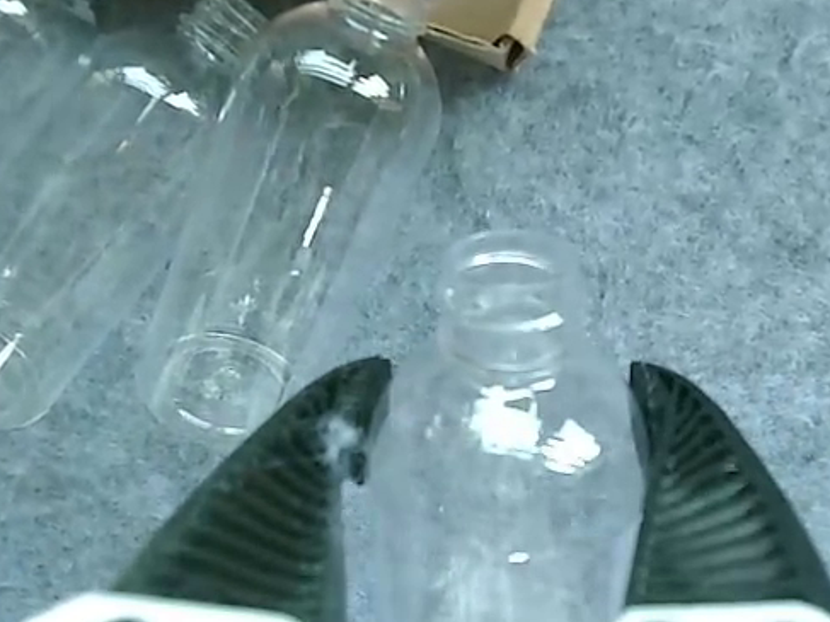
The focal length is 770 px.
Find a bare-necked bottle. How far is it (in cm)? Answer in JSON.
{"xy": [63, 244], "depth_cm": 19.6}
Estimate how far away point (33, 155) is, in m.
0.194
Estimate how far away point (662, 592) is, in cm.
8.0
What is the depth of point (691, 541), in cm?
8.6
